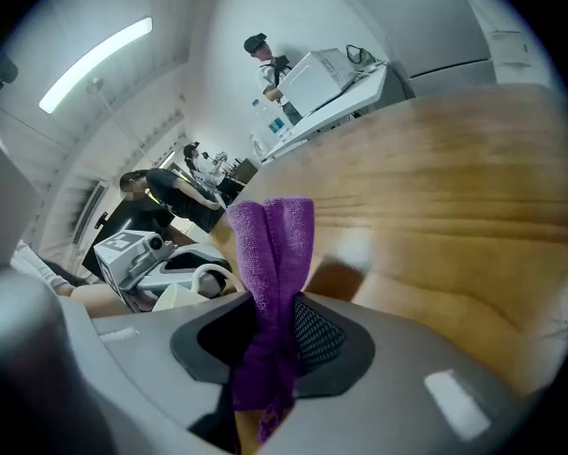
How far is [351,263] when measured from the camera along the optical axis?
0.376 ft

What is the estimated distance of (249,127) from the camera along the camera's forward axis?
2.082 m

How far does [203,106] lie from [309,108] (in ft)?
9.184

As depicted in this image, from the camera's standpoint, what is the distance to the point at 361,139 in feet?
0.714

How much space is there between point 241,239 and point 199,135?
177.13 inches

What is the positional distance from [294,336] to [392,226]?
11.7 cm

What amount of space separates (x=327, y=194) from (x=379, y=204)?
0.258 ft

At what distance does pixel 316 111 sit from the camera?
0.686 metres

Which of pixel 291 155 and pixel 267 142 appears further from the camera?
pixel 267 142

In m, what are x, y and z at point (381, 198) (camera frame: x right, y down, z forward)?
(0.100, -0.029, 0.128)

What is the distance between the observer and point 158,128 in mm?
2263

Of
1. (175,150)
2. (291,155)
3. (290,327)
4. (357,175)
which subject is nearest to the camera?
(290,327)

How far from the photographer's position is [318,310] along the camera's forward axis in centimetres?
6.9

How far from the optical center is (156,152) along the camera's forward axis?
2764 mm

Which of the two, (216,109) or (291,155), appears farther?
(216,109)

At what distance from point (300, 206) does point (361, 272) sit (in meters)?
0.072

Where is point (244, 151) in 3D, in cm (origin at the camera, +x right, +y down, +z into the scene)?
(-84.6, -163.7, 274.5)

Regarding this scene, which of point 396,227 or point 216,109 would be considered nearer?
point 396,227

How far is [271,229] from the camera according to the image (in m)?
0.095

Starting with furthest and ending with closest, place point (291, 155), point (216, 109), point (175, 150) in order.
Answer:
point (175, 150) → point (216, 109) → point (291, 155)

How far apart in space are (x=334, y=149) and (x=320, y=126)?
0.836 ft

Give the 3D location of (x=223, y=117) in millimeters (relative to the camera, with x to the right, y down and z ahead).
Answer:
(-1126, -2083, 2129)

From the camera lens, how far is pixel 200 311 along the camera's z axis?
0.059 meters
